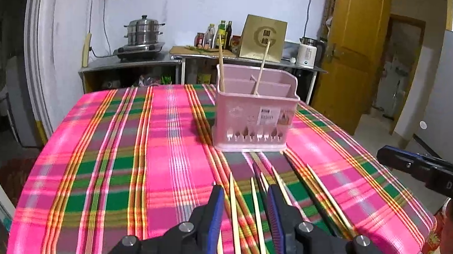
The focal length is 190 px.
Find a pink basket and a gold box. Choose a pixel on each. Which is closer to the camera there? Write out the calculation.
Pink basket: at (250, 122), depth ≈ 33.6 cm
Gold box: at (258, 31), depth ≈ 112.9 cm
Comparison: 33.6 < 112.9
Answer: pink basket
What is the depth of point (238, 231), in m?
0.22
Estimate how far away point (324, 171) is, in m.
0.34
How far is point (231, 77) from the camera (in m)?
0.37
